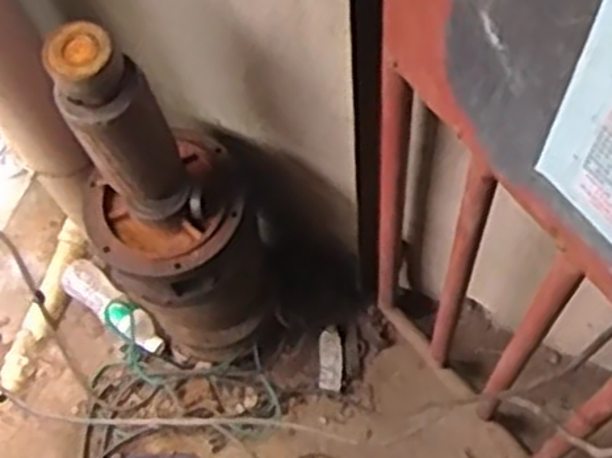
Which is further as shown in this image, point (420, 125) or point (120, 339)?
point (120, 339)

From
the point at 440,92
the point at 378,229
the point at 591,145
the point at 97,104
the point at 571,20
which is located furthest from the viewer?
the point at 378,229

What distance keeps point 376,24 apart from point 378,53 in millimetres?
38

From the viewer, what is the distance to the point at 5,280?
5.548 ft

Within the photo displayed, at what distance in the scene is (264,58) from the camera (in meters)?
1.11

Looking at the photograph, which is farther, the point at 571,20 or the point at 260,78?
the point at 260,78

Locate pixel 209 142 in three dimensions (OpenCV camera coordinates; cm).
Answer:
(-13.6, -12.2, 133.0)

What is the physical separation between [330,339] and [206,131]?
459 millimetres

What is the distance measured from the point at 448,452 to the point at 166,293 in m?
0.56

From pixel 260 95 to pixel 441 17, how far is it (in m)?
0.49

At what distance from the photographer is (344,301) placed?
1591 mm

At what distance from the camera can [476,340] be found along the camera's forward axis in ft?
5.14

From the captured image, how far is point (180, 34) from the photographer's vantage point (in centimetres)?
116.7

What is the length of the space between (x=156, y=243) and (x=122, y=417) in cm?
46.0

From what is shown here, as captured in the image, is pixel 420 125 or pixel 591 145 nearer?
pixel 591 145

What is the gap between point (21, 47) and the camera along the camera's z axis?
3.875 ft

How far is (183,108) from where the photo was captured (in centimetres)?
131.1

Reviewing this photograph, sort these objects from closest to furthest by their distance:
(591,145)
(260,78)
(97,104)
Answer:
(591,145) < (97,104) < (260,78)

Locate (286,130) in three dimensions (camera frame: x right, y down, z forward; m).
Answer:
(-0.025, -0.131, 1.249)

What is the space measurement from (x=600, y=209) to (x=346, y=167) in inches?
21.59

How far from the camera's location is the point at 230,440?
61.29 inches

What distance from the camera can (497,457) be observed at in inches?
59.17

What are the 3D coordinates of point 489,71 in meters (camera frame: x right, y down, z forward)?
(0.142, -0.122, 0.717)
